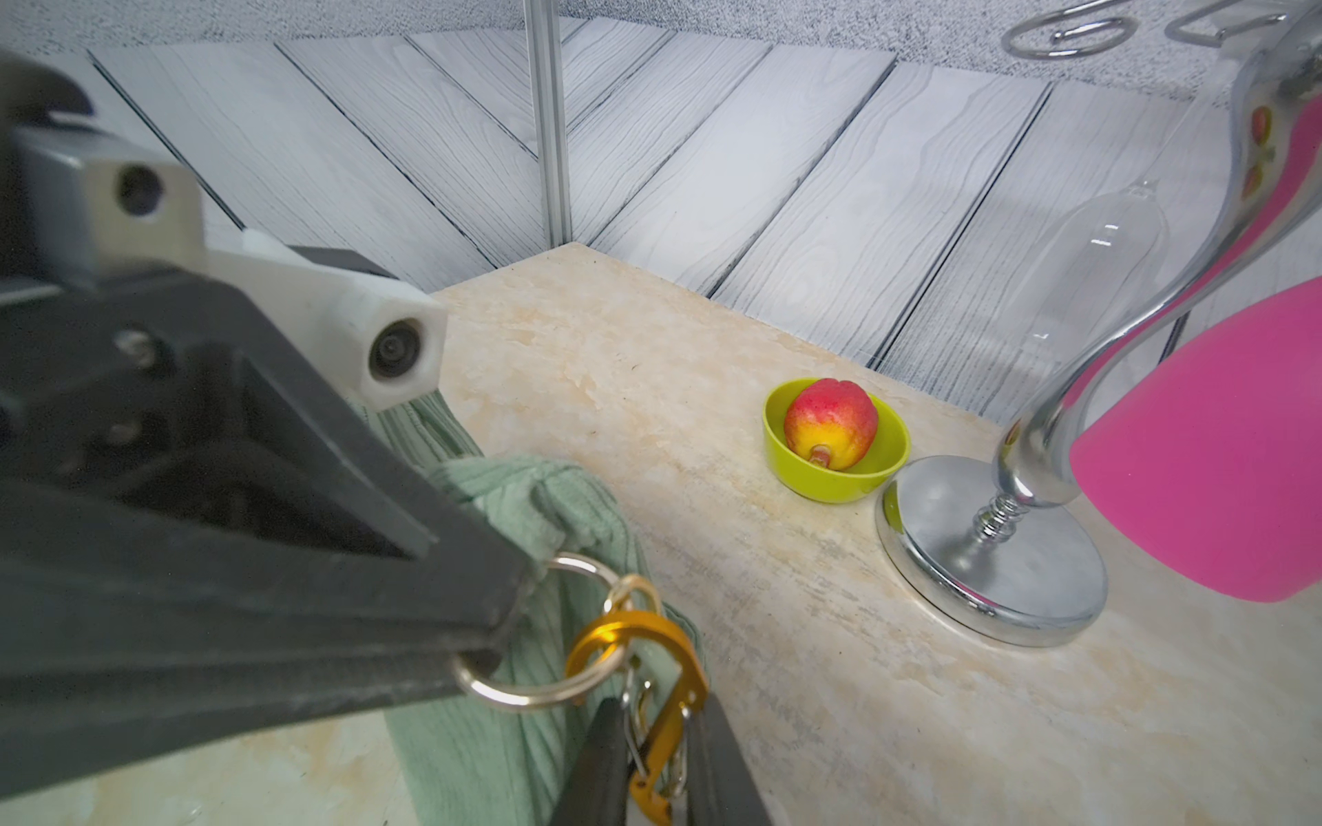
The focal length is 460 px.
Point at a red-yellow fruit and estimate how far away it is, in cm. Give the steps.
Pixel: (833, 414)
Edge pixels: (792, 402), (872, 442)
Apparent size = √((872 - 792)² + (442 - 402)²) = 89 px
Actual size ≈ 6.3 cm
Distance from the camera = focal length × actual size / apparent size = 460 × 6.3 / 89 = 32.6 cm
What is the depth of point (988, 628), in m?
0.289
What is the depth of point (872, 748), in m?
0.245
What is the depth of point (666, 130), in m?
0.529
